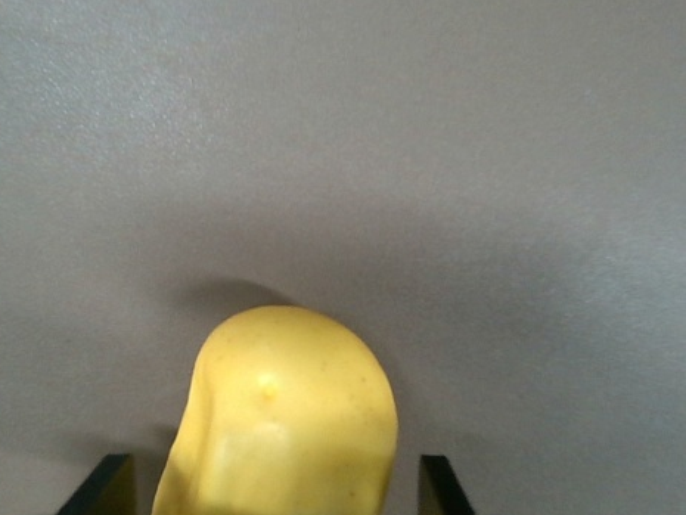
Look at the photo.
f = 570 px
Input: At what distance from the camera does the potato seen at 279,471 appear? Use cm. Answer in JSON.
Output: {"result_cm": 12}
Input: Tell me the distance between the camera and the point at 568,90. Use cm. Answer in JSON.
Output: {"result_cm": 16}
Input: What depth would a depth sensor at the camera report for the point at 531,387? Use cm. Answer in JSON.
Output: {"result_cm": 17}
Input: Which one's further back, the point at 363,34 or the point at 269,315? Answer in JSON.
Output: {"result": "point at 363,34"}
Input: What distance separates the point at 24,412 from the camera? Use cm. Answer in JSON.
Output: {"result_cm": 16}
